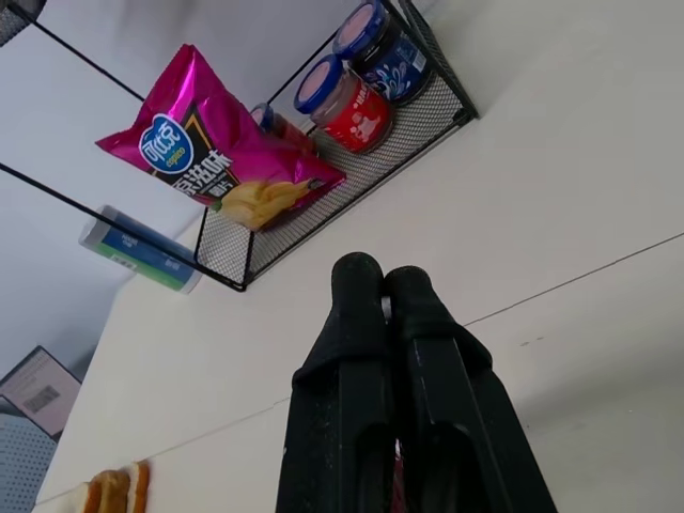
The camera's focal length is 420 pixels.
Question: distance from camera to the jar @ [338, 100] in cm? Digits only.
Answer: 37.1

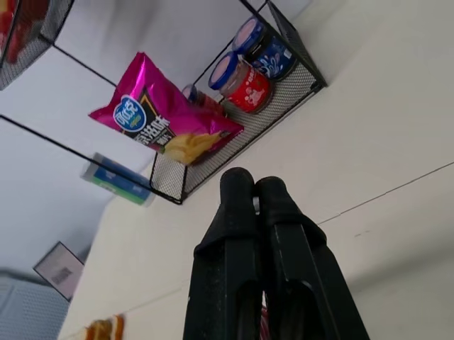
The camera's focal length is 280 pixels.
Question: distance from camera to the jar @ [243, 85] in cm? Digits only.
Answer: 38.9

